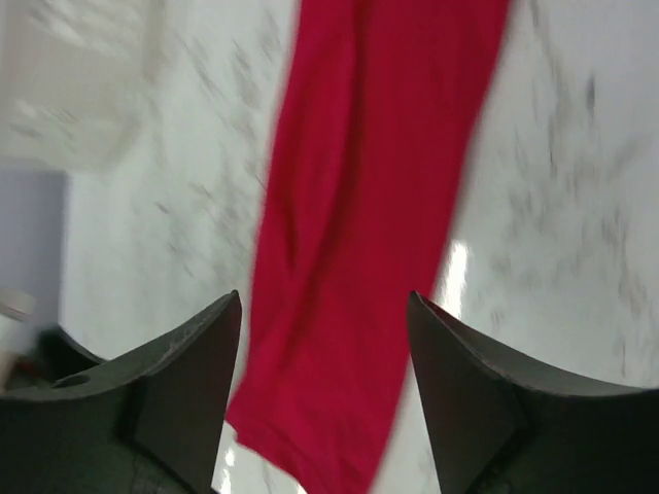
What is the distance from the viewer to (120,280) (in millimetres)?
536

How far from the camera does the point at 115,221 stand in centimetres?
54.3

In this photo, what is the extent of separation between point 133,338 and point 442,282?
0.420 meters

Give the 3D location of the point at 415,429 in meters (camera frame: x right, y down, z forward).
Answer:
(0.061, 0.127, 0.280)

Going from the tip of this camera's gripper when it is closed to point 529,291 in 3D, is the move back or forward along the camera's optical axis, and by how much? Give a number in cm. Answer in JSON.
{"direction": "forward", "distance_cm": 8.7}

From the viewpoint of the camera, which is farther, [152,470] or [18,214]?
[18,214]

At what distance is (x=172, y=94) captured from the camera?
0.460 m

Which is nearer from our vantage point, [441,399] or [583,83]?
[441,399]

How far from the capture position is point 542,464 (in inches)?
2.37

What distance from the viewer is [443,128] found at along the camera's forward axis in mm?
263

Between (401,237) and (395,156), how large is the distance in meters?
0.057

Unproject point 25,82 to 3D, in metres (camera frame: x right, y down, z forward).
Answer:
(-0.297, -0.162, 0.391)

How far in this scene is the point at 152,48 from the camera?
0.476 m

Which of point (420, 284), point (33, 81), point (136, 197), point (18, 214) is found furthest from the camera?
point (18, 214)

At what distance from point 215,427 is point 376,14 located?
28.9 centimetres

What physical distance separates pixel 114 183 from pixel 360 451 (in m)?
0.466

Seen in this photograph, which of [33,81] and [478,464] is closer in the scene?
[478,464]

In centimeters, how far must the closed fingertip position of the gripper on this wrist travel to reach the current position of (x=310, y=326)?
18.2

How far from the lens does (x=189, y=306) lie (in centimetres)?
44.0

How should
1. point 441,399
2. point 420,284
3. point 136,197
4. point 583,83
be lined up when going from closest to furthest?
1. point 441,399
2. point 583,83
3. point 420,284
4. point 136,197

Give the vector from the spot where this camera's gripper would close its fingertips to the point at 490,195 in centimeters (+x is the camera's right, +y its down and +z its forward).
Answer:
(10.3, -5.4, 10.0)

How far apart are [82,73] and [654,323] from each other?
0.535m

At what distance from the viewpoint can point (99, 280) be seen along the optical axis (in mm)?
574

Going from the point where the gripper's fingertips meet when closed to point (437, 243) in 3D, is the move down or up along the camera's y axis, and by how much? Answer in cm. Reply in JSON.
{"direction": "up", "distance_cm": 2.4}

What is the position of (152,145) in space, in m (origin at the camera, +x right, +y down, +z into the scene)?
(-0.212, -0.125, 0.486)

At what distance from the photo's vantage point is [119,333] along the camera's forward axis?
1.767 ft

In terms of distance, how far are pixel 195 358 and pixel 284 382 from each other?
25.9 centimetres
